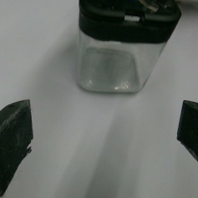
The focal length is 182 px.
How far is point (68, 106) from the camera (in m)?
0.18
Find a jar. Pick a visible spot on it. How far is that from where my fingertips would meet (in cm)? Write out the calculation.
Where the fingertips would meet: at (104, 109), depth: about 11.4 cm
Jar: at (121, 48), depth: about 14.2 cm
Forward = object depth - fingertip depth = 14.2 - 11.4 = 2.8 cm
Right of the fingertips: about 1.6 cm
Down from the fingertips: about -4.7 cm
Straight-line distance = sqrt(forward^2 + right^2 + down^2) = sqrt(2.8^2 + 1.6^2 + (-4.7)^2) = 5.7 cm
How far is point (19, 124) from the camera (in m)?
0.08
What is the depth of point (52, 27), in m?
0.26
